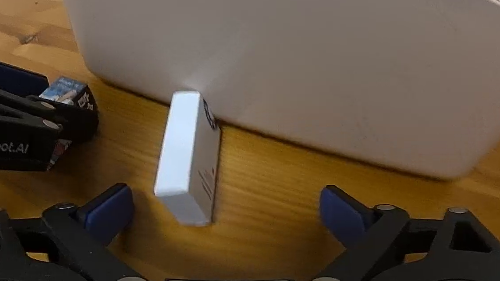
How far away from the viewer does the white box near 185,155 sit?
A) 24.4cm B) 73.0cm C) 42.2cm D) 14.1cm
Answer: D) 14.1cm
